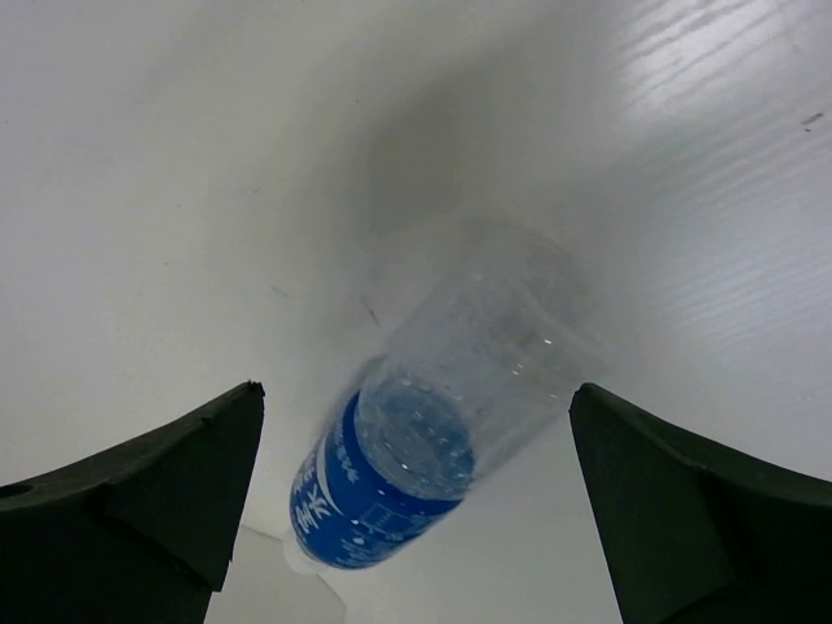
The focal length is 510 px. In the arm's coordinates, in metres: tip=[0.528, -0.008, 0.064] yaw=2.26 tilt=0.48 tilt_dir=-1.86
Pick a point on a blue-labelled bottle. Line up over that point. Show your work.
Blue-labelled bottle: at (390, 480)
Going straight down, the gripper lands at: (468, 289)
Error right in the picture ≈ -0.018 m
Error up in the picture ≈ -0.063 m
Picture right, in the arm's axes = (cos(yaw), sin(yaw)) = (cos(2.26), sin(2.26)) = (-0.636, 0.772)
Picture up, in the arm's axes = (-sin(yaw), cos(yaw)) = (-0.772, -0.636)
Move = error right × picture right + error up × picture up = -0.018 × (-0.636, 0.772) + (-0.063) × (-0.772, -0.636) = (0.060, 0.026) m
Goal = tip + move = (0.528, -0.008) + (0.060, 0.026) = (0.588, 0.018) m
Distance to move = √(0.060² + 0.026²) = 0.065 m
Already lined up (within 0.02 m)? 0.065 ≥ 0.02, so no
